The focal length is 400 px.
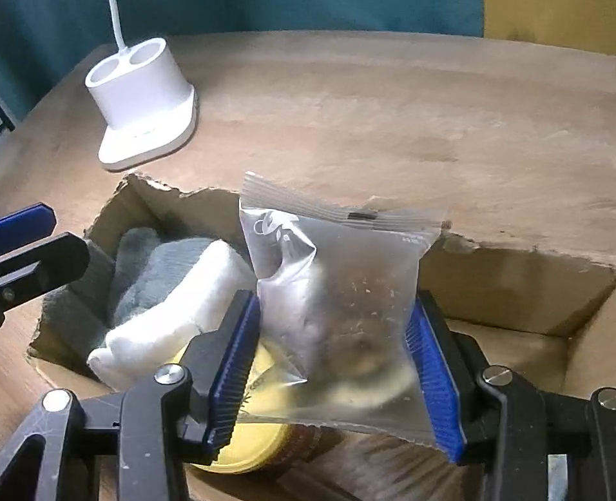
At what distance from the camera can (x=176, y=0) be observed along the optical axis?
0.422m

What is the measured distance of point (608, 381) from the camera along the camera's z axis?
10.8 cm

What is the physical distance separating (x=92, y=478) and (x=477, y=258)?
145mm

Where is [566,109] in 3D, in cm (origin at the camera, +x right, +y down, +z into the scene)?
(20.8, -10.7, 25.5)

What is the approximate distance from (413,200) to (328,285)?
156mm

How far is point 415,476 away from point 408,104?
0.270 m

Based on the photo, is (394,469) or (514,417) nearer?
(514,417)

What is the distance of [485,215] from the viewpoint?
0.751ft

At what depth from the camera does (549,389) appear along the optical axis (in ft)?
0.519

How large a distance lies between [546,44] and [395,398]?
37.5 cm

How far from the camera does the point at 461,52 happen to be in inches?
12.85

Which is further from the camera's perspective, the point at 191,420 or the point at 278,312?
the point at 278,312

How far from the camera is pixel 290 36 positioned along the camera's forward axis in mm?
410

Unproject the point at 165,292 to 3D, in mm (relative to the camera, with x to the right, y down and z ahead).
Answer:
(-74, 23, 199)

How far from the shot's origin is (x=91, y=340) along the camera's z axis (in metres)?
0.202

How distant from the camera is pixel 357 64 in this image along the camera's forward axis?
13.72 inches

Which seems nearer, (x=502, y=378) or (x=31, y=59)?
(x=502, y=378)

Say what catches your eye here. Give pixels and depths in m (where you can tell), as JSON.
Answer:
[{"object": "brush", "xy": [396, 476], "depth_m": 0.136}, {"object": "torn cardboard box", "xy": [564, 296], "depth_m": 0.142}, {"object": "white roll", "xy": [171, 328], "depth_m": 0.162}, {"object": "clear plastic snack bag", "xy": [338, 296]}, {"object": "yellow tin", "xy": [248, 451], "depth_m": 0.128}]
